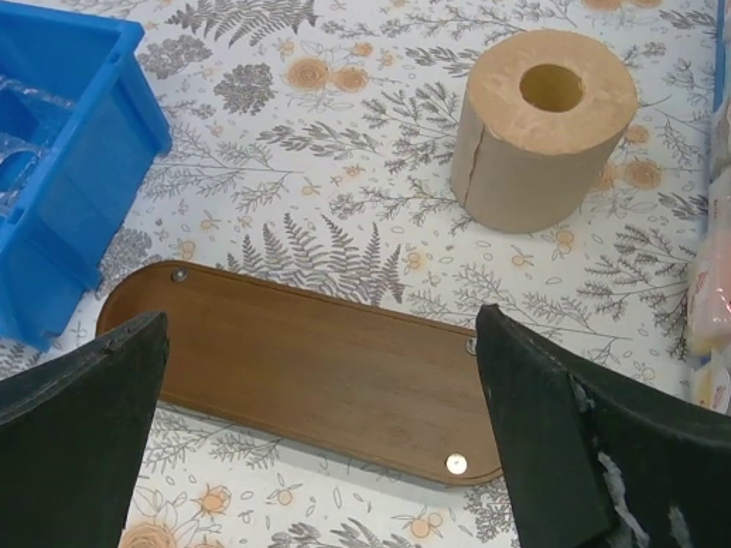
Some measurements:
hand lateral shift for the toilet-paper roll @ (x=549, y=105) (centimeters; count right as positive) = 15.3
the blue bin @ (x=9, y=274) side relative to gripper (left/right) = left
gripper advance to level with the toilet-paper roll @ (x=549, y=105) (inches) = 9.5
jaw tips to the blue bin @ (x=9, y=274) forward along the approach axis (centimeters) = 13.1
